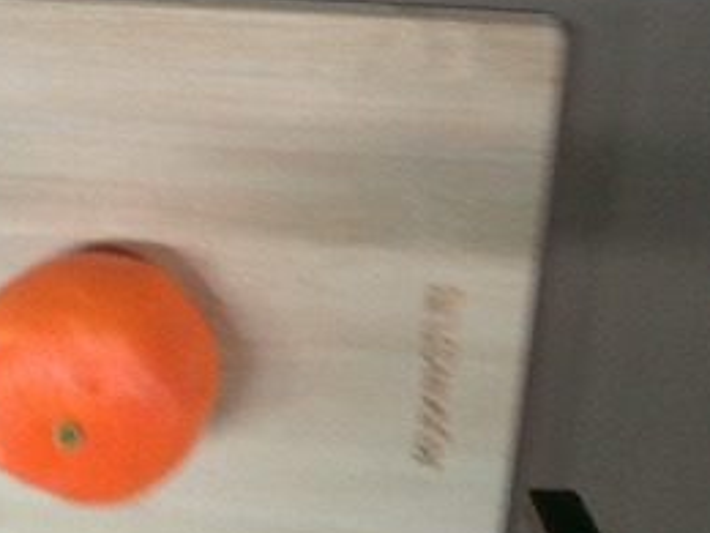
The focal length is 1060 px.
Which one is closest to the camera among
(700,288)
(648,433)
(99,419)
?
(99,419)

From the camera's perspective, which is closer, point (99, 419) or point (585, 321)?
point (99, 419)

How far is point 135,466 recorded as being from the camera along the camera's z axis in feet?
1.005

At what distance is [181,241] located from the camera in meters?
0.332

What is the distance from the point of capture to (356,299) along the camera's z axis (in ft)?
1.110

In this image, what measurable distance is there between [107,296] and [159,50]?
73 mm

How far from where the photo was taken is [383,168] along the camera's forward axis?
12.47 inches

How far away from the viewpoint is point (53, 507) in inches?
15.19

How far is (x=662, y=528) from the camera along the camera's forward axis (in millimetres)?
391

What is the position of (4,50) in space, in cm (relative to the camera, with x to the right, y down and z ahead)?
(-10.5, -6.4, 30.5)

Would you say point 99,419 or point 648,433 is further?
point 648,433

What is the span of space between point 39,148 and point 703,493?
252 mm

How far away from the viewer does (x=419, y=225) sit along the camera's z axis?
325 mm

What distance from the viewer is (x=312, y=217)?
0.326m

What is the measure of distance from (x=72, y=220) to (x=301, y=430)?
104 millimetres

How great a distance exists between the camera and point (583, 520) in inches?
5.71

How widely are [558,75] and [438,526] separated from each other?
0.542ft

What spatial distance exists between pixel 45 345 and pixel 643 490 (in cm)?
21.3

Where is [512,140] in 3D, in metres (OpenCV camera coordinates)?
(0.045, -0.037, 0.310)

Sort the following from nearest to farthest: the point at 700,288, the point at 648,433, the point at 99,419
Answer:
the point at 99,419, the point at 700,288, the point at 648,433

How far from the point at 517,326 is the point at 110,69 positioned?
14.8 centimetres

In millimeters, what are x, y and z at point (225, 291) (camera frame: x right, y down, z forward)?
(-42, 7, 339)

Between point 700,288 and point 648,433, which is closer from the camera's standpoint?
point 700,288
